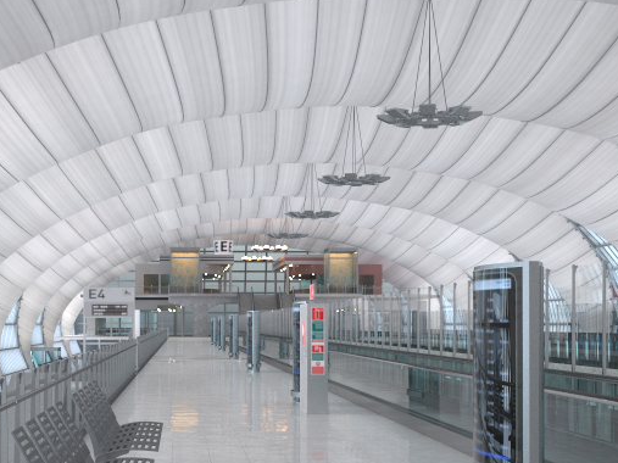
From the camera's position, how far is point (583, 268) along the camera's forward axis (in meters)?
13.3

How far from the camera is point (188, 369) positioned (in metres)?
34.4

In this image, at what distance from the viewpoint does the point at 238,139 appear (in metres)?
64.4

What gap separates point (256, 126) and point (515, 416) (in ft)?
187

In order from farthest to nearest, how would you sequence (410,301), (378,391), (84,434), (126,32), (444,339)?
(126,32), (410,301), (444,339), (378,391), (84,434)

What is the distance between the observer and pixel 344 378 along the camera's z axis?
72.1ft

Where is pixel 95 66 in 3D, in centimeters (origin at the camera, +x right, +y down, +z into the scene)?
(-857, -661, 4358)

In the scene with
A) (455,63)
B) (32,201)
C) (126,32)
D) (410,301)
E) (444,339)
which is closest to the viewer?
(444,339)

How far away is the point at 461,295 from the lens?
18894 millimetres

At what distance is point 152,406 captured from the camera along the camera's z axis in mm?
19045

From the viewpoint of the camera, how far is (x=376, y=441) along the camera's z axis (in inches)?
530

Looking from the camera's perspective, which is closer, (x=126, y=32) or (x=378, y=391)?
(x=378, y=391)

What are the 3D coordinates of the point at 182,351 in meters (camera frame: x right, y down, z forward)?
(-6.77, 6.41, 57.15)

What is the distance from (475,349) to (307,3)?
3680cm

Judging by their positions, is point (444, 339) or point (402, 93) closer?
point (444, 339)

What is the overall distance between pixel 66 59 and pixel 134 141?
19.6 m

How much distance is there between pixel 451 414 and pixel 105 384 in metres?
8.20

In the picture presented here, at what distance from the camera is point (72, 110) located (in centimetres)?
4531

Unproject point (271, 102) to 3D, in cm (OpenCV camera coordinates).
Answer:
(-177, -588, 5031)

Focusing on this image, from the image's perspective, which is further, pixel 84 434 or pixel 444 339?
pixel 444 339

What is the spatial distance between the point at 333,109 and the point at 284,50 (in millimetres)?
17606

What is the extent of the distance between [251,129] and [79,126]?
18358 mm

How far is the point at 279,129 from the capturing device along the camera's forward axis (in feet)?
210
